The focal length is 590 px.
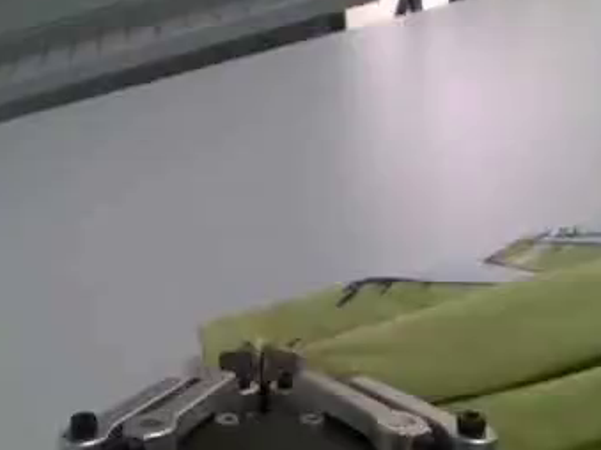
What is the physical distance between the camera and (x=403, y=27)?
0.638 m

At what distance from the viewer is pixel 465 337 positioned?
9.31 inches

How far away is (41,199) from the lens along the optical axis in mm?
447

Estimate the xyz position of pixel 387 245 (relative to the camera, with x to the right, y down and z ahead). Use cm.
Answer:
(4.6, 1.1, 33.0)

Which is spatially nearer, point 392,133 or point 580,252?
point 580,252

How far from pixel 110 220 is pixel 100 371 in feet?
0.481

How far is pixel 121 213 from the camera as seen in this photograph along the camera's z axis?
0.407 m

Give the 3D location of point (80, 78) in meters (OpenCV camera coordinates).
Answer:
(-0.397, -0.264, 1.011)

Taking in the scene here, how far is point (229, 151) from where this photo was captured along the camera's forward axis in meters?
0.460

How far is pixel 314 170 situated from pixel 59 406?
22.9 centimetres

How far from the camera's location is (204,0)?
1.198 metres

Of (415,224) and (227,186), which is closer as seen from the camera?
(415,224)

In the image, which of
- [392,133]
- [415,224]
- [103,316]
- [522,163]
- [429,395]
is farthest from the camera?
[392,133]

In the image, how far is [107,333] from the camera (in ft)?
0.990

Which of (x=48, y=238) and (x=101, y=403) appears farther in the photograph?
(x=48, y=238)

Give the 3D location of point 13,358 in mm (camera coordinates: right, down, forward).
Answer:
(-153, 72, 295)

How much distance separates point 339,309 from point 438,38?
1.333 ft

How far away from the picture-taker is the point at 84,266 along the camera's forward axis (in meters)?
0.358

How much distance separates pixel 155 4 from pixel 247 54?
238mm

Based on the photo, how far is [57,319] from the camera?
1.043 ft

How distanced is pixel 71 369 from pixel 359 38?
0.481m

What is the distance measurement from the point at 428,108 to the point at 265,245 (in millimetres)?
195

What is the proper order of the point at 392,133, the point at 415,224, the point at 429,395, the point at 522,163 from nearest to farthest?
the point at 429,395
the point at 415,224
the point at 522,163
the point at 392,133
